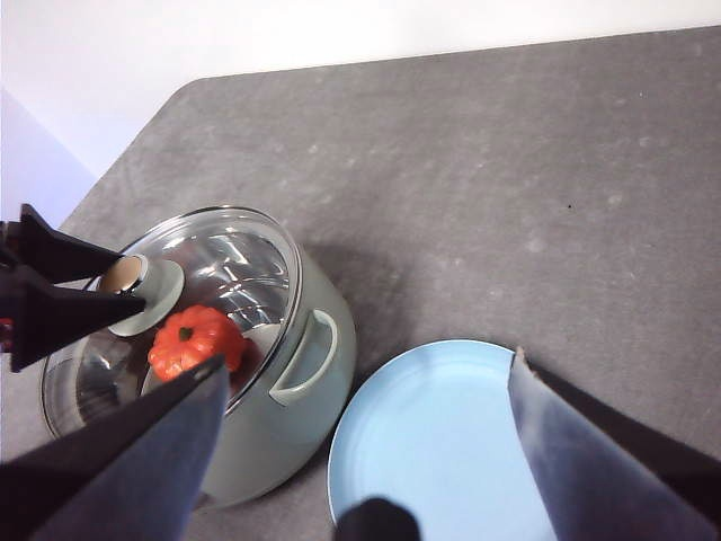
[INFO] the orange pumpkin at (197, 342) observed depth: 17 in
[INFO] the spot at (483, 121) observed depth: 25 in
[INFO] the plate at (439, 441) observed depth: 16 in
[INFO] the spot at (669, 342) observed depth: 16 in
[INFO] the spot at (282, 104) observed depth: 33 in
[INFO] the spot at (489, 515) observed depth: 15 in
